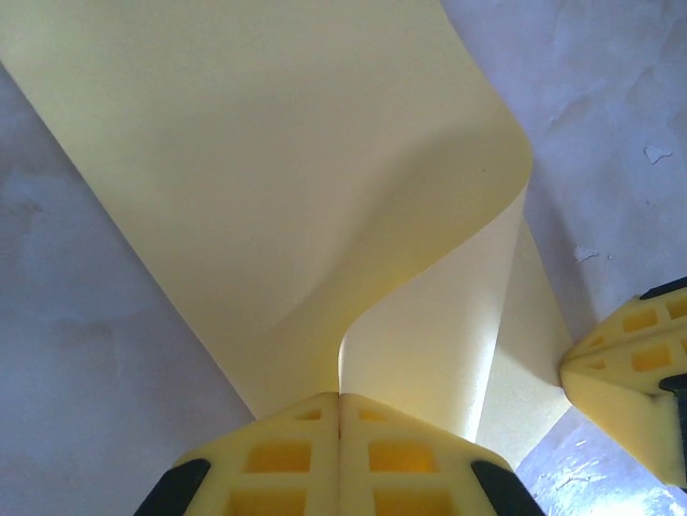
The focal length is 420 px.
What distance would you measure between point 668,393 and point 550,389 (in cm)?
4.1

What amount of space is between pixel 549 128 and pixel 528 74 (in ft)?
0.059

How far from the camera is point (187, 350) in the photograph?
9.2 cm

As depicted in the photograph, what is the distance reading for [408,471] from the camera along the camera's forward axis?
7.4cm

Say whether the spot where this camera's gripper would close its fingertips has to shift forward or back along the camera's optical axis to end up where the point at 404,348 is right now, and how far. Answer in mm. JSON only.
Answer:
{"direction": "forward", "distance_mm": 22}

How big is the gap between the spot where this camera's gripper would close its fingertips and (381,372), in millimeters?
24

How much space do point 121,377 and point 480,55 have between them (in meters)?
0.122

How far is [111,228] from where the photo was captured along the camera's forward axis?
8.4 centimetres

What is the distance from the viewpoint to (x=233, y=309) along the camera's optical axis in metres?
0.095

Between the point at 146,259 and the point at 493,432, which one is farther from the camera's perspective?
the point at 493,432

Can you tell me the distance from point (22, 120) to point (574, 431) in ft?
0.598

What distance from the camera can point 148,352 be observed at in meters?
0.088

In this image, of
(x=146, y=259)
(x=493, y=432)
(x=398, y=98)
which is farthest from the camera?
(x=493, y=432)

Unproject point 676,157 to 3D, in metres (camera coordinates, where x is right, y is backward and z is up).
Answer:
(0.132, -0.161, 0.040)

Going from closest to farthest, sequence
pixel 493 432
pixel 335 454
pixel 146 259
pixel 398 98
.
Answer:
1. pixel 335 454
2. pixel 146 259
3. pixel 398 98
4. pixel 493 432

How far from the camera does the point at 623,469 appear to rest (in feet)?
0.537

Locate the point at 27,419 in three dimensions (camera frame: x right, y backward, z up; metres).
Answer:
(-0.060, -0.080, -0.030)

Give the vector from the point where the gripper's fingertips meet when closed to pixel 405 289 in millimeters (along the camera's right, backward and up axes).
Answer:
(18, -21, 27)

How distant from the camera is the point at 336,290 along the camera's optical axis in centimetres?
10.6

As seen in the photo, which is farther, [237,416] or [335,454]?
[237,416]

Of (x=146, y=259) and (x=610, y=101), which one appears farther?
(x=610, y=101)

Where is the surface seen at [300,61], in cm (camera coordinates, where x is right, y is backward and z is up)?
(-0.8, -9.7, 4.6)

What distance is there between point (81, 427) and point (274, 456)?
42mm

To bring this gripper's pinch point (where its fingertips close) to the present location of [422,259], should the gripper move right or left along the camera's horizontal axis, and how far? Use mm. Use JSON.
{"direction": "right", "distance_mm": 23}

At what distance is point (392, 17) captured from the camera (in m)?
0.106

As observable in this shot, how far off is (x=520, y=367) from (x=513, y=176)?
60mm

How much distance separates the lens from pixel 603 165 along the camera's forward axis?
14.4 centimetres
